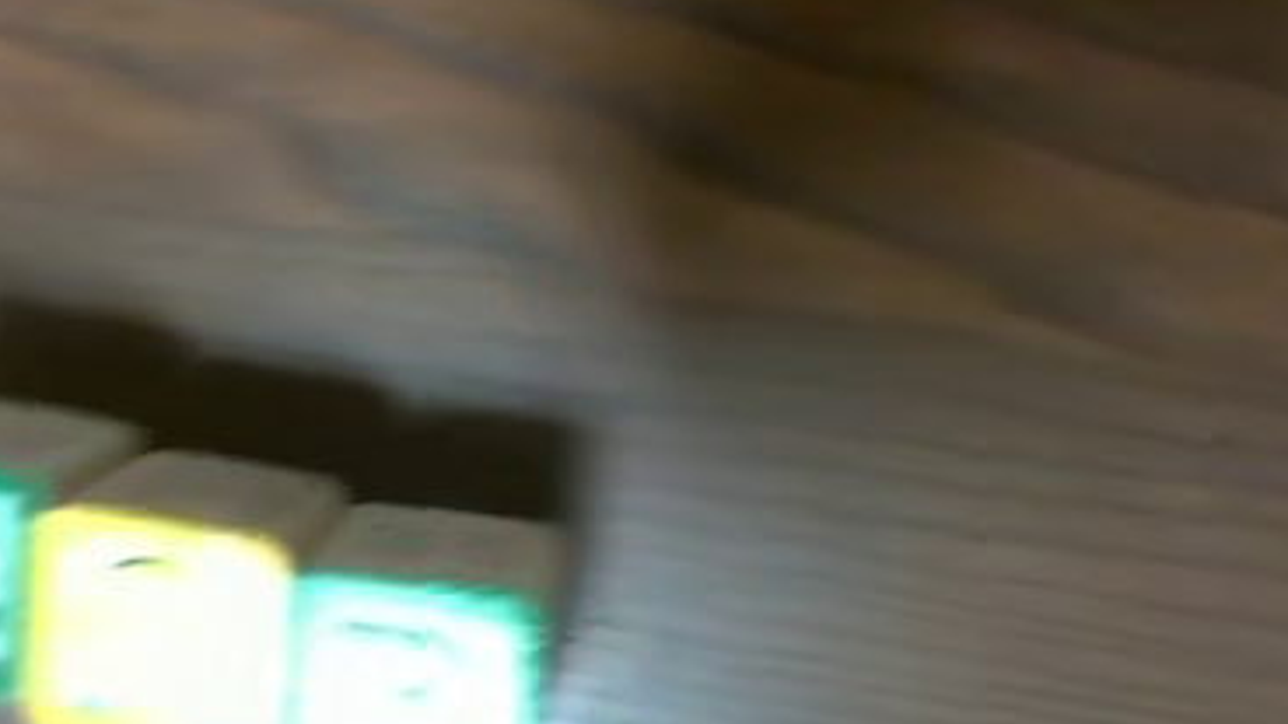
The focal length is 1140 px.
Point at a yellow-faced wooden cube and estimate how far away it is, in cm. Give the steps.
Pixel: (169, 550)
Opposite edges: (34, 579), (288, 626)
Size in pixels = √((288 − 34)² + (626 − 579)²) = 258 px
True size ≈ 3.1 cm
Distance from the camera = focal length × true size ÷ size in pixels = 1140 × 3.1 ÷ 258 = 13.7 cm
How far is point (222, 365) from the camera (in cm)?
15.8
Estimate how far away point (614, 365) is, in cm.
15.2
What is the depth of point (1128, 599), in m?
0.153
